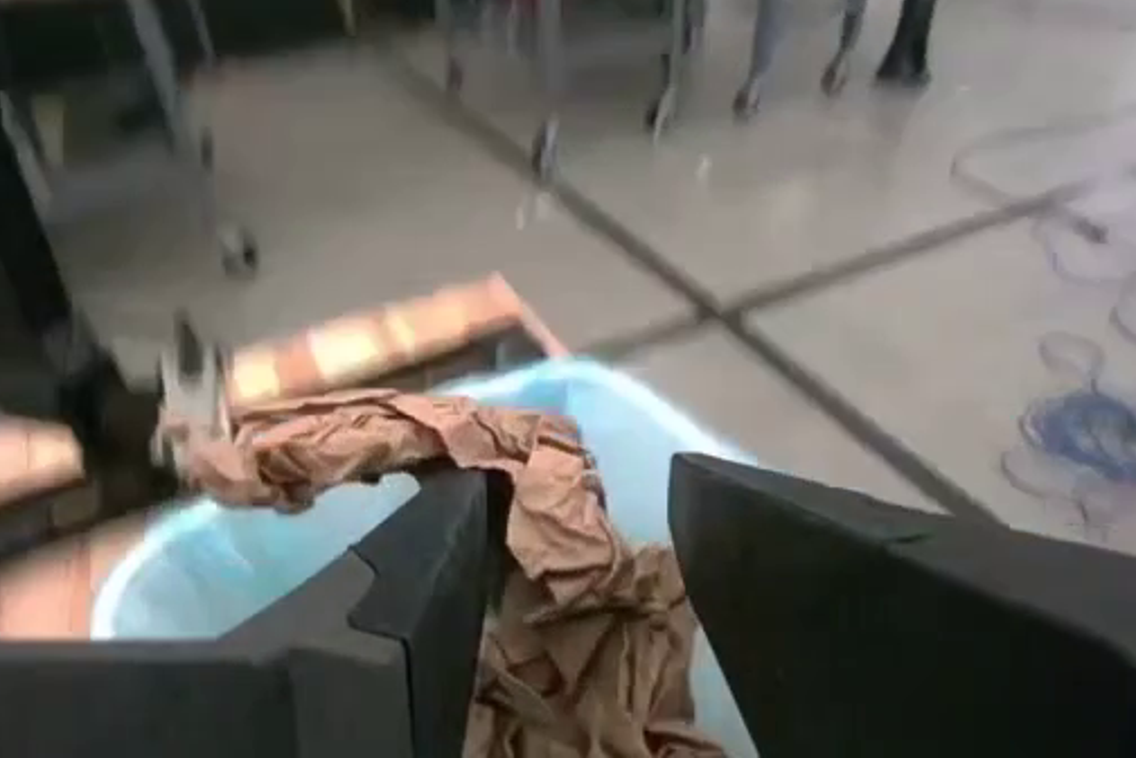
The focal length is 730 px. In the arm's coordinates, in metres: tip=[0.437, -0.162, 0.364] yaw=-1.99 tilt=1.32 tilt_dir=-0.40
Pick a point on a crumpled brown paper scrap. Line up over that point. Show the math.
Crumpled brown paper scrap: at (551, 510)
Spot straight below the gripper: (579, 495)
Error right in the image ≈ -0.004 m
Error up in the image ≈ -0.003 m
Image right, in the arm's axes = (cos(yaw), sin(yaw)) = (cos(-1.99), sin(-1.99)) = (-0.407, -0.913)
Image up, in the arm's axes = (-sin(yaw), cos(yaw)) = (0.913, -0.407)
Move = error right × image right + error up × image up = -0.004 × (-0.407, -0.913) + (-0.003) × (0.913, -0.407) = (-0.001, 0.005) m
New position = tip + move = (0.437, -0.162) + (-0.001, 0.005) = (0.436, -0.157) m
Length of the move = √((-0.001)² + 0.005²) = 0.005 m
Lined up before the move (within 0.02 m)? 0.005 < 0.02, so yes
